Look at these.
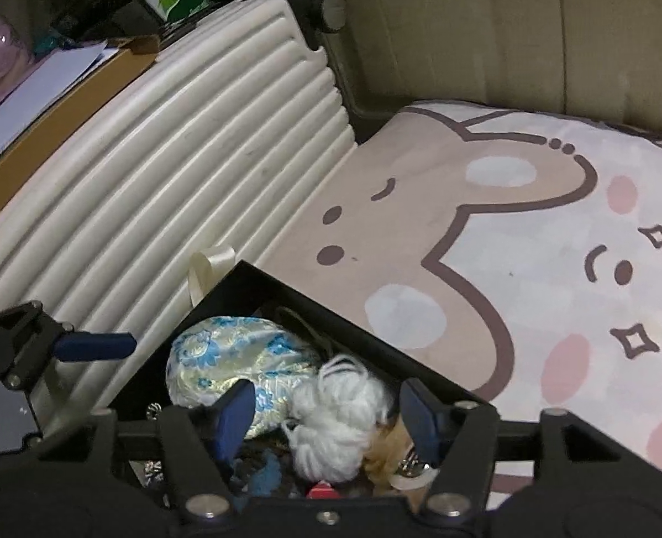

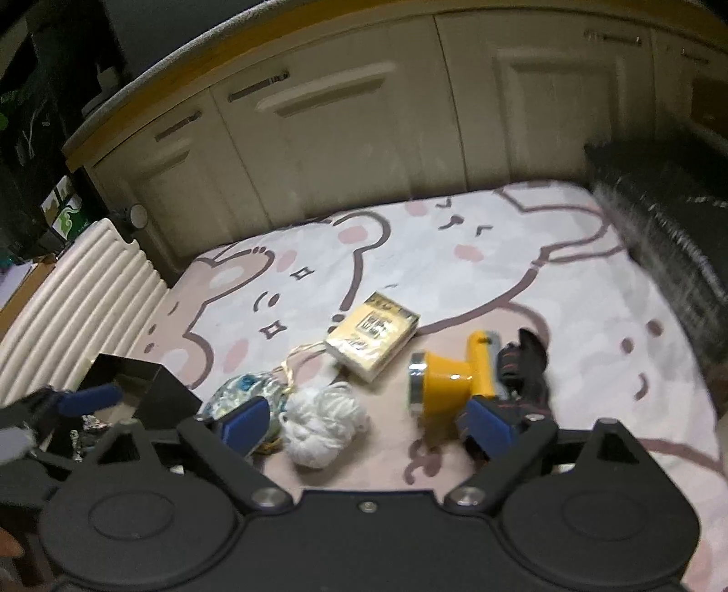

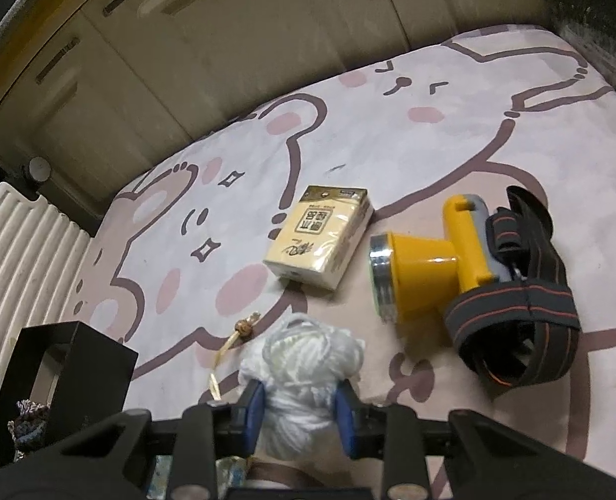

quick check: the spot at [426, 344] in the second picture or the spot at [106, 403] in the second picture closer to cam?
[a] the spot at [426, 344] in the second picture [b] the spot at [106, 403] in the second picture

b

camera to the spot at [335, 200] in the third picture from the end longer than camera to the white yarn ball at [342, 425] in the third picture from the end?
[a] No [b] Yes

b

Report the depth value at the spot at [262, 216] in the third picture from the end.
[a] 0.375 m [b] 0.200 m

a

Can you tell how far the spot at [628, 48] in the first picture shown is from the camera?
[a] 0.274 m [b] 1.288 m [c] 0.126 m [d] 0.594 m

a

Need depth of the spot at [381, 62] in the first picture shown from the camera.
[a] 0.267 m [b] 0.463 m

b

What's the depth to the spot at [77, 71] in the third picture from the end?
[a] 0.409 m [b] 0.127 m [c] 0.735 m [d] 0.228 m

d

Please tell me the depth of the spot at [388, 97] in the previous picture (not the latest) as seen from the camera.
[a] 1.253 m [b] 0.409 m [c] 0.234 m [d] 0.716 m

b

